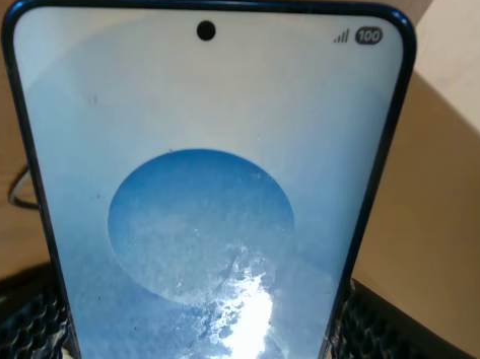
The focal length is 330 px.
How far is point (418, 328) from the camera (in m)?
0.07
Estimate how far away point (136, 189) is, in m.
0.07
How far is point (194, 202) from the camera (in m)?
0.07
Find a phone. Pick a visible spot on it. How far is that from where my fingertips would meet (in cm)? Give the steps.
Where the fingertips would meet: pixel (200, 293), depth ≈ 9.5 cm
Phone: pixel (208, 106), depth ≈ 6.6 cm
Ahead = object depth − fingertip depth = 6.6 − 9.5 = -2.9 cm
Right of the fingertips ≈ 0.2 cm
Down from the fingertips ≈ -4.8 cm
Total distance = √(ahead² + right² + down²) = √((-2.9)² + 0.2² + (-4.8)²) = 5.6 cm
